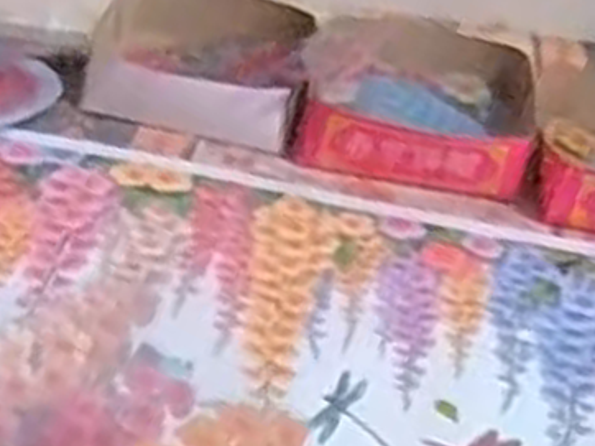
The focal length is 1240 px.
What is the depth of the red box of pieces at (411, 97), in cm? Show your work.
Edge pixels: (304, 88), (535, 126)
Physical span ≈ 12.5 cm
Apparent span = √((535 − 304)² + (126 − 88)²) = 234 px
Depth = focal length × physical span / apparent span = 1240 × 12.5 / 234 = 66.2 cm
